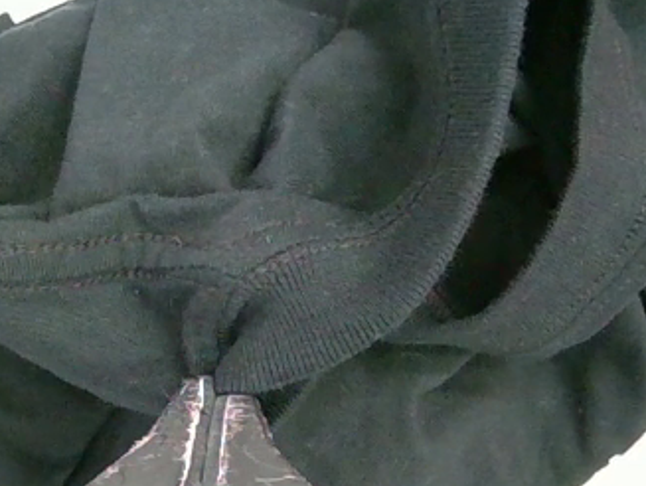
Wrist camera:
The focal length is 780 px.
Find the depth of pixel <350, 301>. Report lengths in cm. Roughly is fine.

14 cm.

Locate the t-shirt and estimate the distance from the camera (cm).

<323, 129>, 15 cm

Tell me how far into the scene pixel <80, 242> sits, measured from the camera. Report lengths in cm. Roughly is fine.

14 cm.

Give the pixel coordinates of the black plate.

No black plate visible.

